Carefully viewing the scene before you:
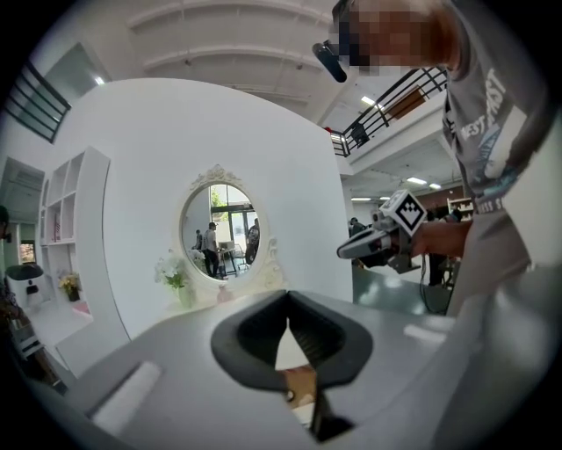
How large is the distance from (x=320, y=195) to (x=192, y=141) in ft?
3.118

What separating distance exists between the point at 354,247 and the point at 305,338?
0.699 ft

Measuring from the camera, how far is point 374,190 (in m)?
4.466

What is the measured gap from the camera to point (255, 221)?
2.563 ft

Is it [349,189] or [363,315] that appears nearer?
[363,315]

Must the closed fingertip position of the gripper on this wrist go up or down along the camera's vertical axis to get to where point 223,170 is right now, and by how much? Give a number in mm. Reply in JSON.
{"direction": "up", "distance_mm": 363}

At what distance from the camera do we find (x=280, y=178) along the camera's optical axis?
83.4 cm

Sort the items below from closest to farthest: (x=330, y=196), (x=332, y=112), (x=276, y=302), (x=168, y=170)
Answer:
(x=276, y=302) → (x=168, y=170) → (x=330, y=196) → (x=332, y=112)

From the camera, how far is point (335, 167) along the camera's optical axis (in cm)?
100.5

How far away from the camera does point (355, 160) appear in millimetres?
2834

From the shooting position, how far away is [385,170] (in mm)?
2982

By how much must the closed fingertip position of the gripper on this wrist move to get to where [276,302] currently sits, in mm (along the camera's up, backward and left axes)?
(-4, 21, 13)

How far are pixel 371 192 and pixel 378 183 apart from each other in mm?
1136

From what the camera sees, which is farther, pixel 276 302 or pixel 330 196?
pixel 330 196

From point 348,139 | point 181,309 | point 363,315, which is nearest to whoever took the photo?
point 363,315

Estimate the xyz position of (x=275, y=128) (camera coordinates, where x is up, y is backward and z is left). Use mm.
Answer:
(717, -865, 58)

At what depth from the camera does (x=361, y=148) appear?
2.572 meters

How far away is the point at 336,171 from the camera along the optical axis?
1002mm

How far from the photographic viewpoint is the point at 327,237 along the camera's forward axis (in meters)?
0.912

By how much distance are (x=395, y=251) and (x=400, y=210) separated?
8.7cm

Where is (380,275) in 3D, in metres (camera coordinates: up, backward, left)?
(-1.073, -2.311, -2.047)

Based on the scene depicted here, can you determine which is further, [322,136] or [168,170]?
[322,136]

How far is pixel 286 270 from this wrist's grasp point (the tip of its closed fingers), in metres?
0.723

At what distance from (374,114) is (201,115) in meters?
3.431

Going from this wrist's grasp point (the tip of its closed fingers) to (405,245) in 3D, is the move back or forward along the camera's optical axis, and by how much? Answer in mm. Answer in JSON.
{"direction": "forward", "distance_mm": 85}

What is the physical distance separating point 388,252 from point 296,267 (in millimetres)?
634

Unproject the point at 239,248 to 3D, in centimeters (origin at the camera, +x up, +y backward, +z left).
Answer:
(-14.1, -75.6, 25.9)
